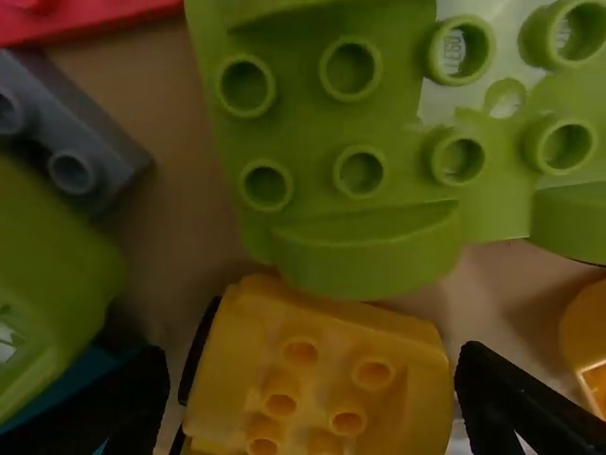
1. Between the spot at (581, 303) and the spot at (458, 180), how far is it?
(a) 0.056 meters (b) 0.110 meters
(a) 0.056 meters
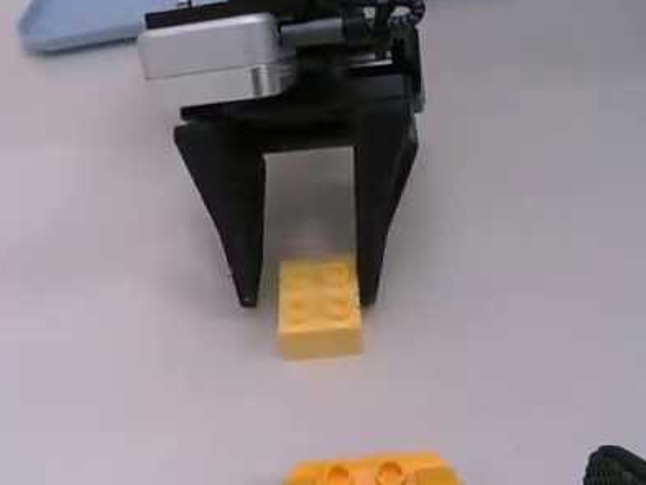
2. Between the spot at (83, 323) and the spot at (513, 354), how far is it?
(a) 0.108 meters (b) 0.550 meters (c) 0.319 meters (d) 0.186 meters
(d) 0.186 meters
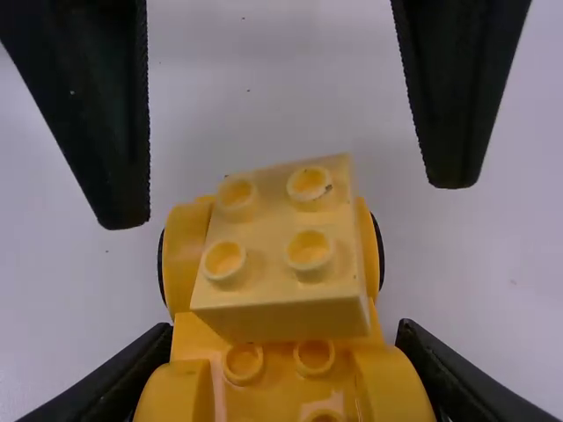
3. Between the black wheel @ (380, 255) and the spot at (319, 234), how far is it?
(a) 0.022 meters (b) 0.036 meters
(b) 0.036 meters
